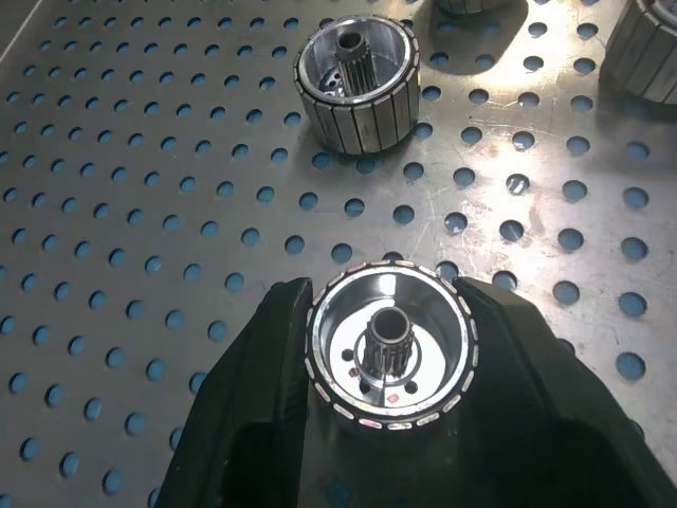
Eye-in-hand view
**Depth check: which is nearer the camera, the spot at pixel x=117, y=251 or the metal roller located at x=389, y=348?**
the metal roller located at x=389, y=348

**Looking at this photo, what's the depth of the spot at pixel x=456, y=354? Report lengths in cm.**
9.0 centimeters

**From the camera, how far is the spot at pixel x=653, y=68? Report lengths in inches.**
4.4 inches

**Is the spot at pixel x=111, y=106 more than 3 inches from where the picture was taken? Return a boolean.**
true

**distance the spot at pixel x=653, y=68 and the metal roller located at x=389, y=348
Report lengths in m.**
0.107 meters

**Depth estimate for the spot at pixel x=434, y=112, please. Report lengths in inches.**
5.4 inches

